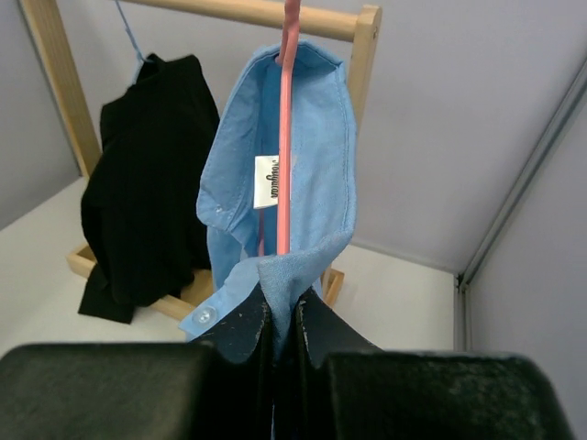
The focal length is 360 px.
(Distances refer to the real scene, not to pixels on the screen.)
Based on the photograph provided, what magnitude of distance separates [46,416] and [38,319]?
2.808 ft

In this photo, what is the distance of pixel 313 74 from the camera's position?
0.580ft

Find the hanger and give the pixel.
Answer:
(288, 92)

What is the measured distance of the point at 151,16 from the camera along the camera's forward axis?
0.790 m

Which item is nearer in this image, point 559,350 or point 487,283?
point 559,350

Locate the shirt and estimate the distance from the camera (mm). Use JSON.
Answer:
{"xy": [312, 138], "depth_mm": 169}

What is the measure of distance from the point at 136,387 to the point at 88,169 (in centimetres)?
80.6

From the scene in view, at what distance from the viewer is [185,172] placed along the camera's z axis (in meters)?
0.665

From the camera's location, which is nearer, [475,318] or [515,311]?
[515,311]

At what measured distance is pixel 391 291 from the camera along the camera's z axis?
84.1 centimetres

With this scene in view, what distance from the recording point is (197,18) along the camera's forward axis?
76.0 cm

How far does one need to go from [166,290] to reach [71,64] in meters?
0.437

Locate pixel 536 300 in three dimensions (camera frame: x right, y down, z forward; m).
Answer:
(0.392, 0.125, 0.574)

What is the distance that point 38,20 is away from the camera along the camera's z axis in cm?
54.5

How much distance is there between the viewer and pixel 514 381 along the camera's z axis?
0.104 feet

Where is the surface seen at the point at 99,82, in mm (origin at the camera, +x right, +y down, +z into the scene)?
(-516, -373, 946)

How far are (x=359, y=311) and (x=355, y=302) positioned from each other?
0.085 feet

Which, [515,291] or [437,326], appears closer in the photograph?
[515,291]

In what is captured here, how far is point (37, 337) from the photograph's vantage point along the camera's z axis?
681 mm
